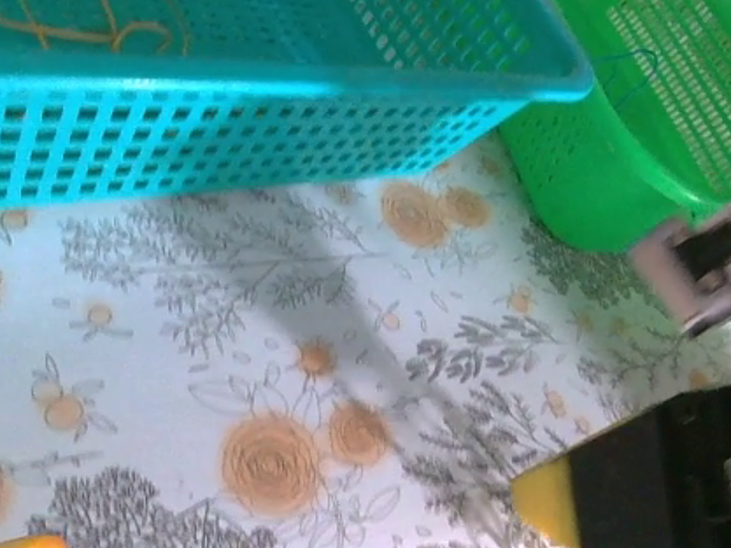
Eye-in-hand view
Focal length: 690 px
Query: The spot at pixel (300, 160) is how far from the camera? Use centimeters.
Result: The distance from the camera to the spot at pixel (300, 160) is 31.8 cm.
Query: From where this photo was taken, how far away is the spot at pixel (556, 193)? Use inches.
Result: The distance between the lens and the spot at pixel (556, 193) is 16.1 in.
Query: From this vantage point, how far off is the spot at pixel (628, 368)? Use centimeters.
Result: In this image, the depth of the spot at pixel (628, 368) is roughly 39.4 cm.
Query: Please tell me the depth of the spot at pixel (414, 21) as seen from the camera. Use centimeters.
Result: From where the picture was taken, the spot at pixel (414, 21) is about 41.5 cm away.
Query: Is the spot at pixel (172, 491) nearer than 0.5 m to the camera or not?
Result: yep
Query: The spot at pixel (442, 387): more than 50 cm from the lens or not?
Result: nope
